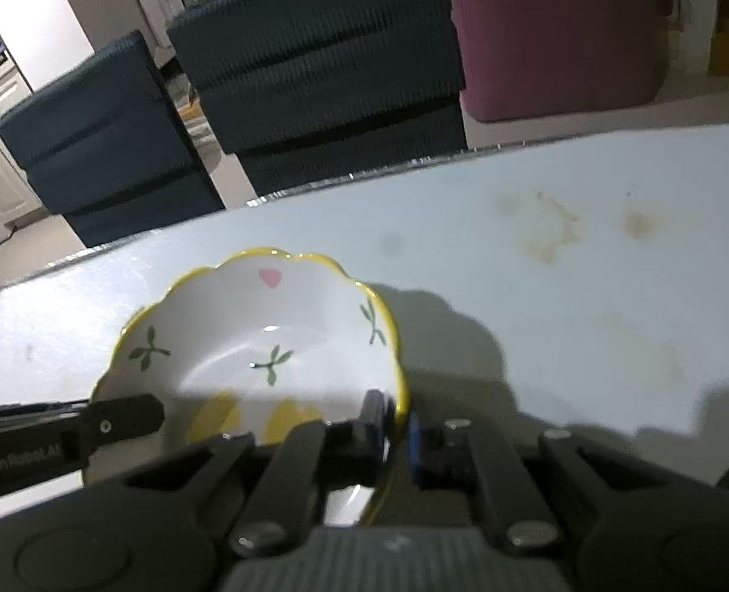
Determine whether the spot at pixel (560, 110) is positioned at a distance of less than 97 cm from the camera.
No.
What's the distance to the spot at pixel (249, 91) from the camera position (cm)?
Looks like 64.0 cm.
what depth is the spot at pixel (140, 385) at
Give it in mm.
198 mm.
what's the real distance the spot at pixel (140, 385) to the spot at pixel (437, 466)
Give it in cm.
About 16.2 cm.
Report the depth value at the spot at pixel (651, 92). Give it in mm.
It's about 1535 mm away.
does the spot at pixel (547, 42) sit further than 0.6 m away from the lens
Yes.
